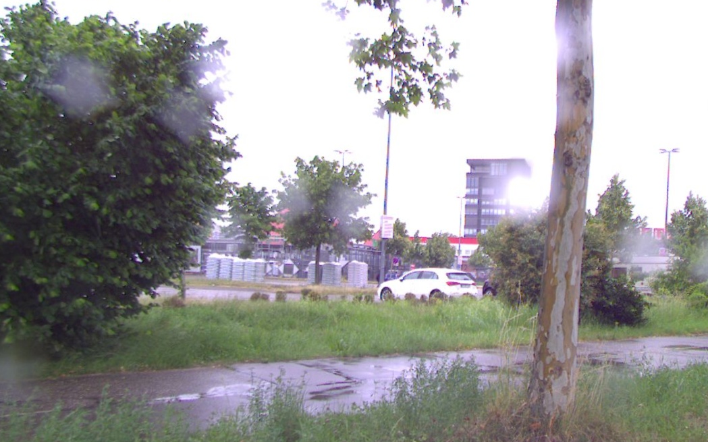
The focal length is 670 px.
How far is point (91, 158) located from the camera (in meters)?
9.04

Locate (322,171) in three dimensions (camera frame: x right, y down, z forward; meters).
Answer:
(-1.70, -2.63, 38.03)

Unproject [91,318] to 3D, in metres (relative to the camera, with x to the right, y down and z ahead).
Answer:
(-3.31, 1.21, 8.76)

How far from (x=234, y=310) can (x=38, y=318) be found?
7.01m

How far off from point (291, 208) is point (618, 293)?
22833 millimetres

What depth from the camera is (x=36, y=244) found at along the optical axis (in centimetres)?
883

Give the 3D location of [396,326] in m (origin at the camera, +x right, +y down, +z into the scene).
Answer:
(0.93, 2.17, 14.17)

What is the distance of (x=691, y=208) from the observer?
120ft

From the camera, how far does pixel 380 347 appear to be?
11535mm

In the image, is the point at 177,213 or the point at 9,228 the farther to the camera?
the point at 177,213

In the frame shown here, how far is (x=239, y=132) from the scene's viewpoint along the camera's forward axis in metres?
19.5

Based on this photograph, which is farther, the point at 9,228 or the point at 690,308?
the point at 690,308

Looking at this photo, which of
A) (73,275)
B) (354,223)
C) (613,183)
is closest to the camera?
(73,275)

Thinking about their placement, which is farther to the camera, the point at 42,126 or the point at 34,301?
the point at 42,126

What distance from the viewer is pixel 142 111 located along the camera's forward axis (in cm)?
858

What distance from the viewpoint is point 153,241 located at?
30.3 ft

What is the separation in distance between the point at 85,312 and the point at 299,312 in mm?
7219

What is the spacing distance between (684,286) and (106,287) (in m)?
20.2

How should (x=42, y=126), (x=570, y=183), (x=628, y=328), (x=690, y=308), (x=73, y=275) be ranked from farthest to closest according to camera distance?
(x=690, y=308) > (x=628, y=328) > (x=42, y=126) > (x=73, y=275) > (x=570, y=183)

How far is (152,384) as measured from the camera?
7929 millimetres

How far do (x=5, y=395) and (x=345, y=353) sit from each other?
530cm

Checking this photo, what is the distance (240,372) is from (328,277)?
3024 cm

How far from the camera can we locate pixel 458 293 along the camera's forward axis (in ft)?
78.0
